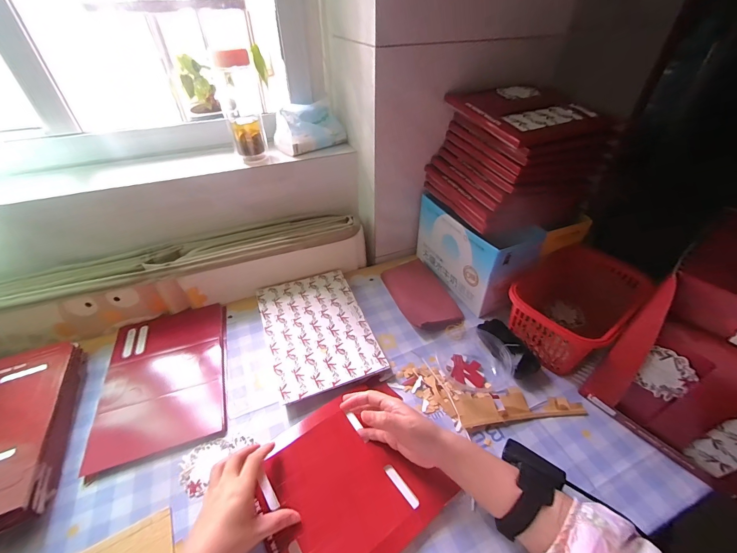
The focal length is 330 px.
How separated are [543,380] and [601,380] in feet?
0.249

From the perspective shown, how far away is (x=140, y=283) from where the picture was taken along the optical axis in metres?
0.578

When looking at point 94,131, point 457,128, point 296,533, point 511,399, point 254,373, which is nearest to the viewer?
point 296,533

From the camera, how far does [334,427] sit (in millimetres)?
465

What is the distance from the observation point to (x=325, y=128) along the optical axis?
66.4cm

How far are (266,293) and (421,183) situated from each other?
0.388 m

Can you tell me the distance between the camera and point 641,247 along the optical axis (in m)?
1.170

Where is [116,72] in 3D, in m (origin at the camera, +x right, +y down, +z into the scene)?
(-0.548, -0.444, 0.712)

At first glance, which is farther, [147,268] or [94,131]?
[94,131]

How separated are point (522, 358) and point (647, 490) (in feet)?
0.676

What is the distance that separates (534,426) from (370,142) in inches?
20.97

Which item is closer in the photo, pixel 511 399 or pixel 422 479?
pixel 422 479

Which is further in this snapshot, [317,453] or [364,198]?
[364,198]

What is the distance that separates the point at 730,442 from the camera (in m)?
0.370

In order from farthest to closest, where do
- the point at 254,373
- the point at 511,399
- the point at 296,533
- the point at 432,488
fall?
the point at 254,373
the point at 511,399
the point at 432,488
the point at 296,533

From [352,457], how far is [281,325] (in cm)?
25.6

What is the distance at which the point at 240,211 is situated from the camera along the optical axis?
3.421 ft

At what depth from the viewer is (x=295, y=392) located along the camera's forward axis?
1.620ft

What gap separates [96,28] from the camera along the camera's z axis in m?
0.662

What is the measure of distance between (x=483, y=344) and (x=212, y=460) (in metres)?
0.447

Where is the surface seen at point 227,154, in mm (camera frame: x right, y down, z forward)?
(-277, -239, 643)

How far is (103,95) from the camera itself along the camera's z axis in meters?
0.692

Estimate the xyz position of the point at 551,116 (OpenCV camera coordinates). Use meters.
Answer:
(0.280, -0.244, 0.501)
